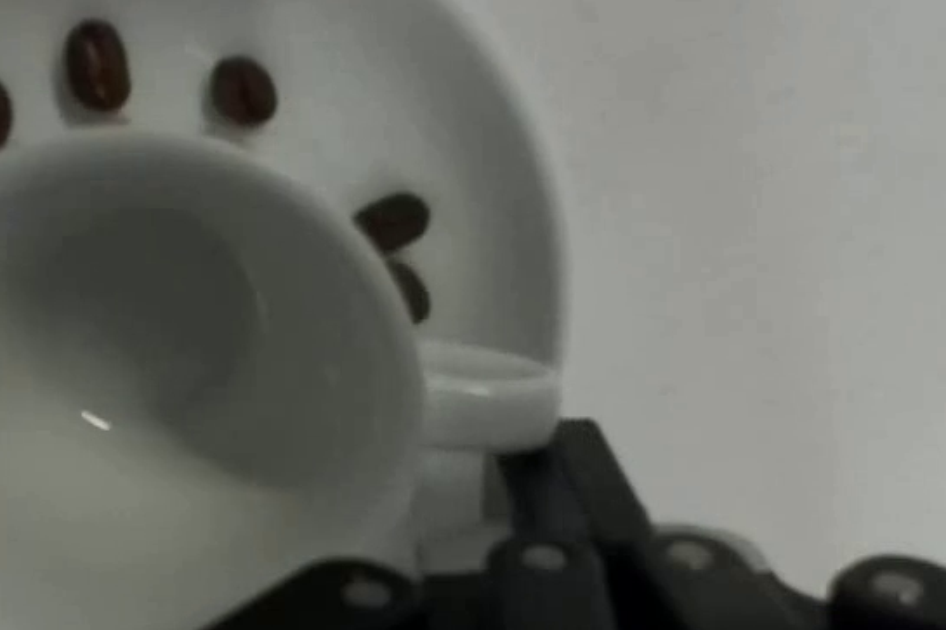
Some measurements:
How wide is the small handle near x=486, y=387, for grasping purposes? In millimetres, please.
around 17 millimeters
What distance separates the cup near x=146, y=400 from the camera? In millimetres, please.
around 184 millimeters
